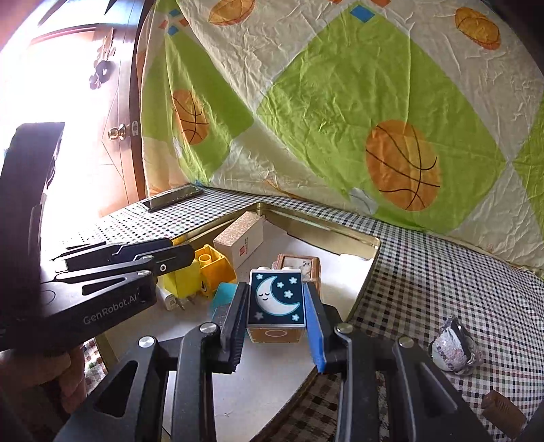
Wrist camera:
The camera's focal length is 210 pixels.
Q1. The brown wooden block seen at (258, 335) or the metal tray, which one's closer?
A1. brown wooden block

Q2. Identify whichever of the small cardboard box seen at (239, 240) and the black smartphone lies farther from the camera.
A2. black smartphone

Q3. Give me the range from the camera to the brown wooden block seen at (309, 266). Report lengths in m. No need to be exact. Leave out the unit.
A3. 0.19

